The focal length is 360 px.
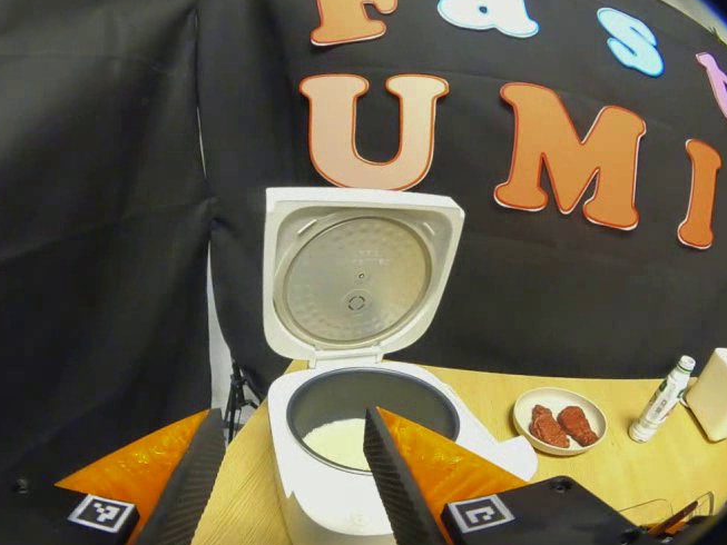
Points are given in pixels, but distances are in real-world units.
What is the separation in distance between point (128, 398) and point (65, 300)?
0.331m

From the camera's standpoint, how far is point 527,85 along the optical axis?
597mm

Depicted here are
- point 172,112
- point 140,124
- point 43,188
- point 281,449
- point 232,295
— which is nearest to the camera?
point 281,449

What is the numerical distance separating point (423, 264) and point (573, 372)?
62.1cm

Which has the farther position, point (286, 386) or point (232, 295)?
point (232, 295)

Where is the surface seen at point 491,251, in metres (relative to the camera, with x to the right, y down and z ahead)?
(0.280, -0.050, 0.738)

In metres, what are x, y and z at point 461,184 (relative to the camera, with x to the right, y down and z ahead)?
(0.212, -0.208, 0.713)

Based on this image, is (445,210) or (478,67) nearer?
(445,210)

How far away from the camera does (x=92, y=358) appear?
52.7 cm

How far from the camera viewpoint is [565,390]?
0.626 meters

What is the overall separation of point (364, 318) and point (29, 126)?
622 mm

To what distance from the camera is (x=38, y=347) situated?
0.392 metres

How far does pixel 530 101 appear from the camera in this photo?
1.995 feet

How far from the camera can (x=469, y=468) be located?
97 mm

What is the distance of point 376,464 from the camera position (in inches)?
4.76

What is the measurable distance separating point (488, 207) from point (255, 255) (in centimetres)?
62.3

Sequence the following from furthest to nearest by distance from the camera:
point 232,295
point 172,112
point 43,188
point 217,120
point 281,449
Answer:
point 232,295, point 217,120, point 172,112, point 43,188, point 281,449

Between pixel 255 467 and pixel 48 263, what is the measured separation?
1.641 feet

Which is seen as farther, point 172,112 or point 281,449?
point 172,112

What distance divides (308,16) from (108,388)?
1.105 meters

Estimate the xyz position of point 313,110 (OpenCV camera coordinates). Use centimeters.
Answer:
(-10.1, -43.3, 75.3)

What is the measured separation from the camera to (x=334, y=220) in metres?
0.374

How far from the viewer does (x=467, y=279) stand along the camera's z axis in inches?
30.48
